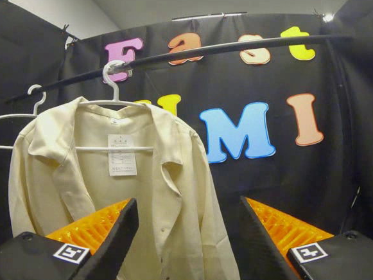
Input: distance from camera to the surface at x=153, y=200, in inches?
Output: About 14.6 inches from the camera.
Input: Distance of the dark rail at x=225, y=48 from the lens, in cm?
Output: Depth: 30.3 centimeters.
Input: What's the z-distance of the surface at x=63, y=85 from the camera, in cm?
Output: That's 39.6 centimeters.
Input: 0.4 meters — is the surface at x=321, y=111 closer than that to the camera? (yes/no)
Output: no
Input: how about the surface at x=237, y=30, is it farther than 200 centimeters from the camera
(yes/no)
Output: no
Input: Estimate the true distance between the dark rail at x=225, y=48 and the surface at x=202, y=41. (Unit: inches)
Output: About 33.1 inches, straight-line.
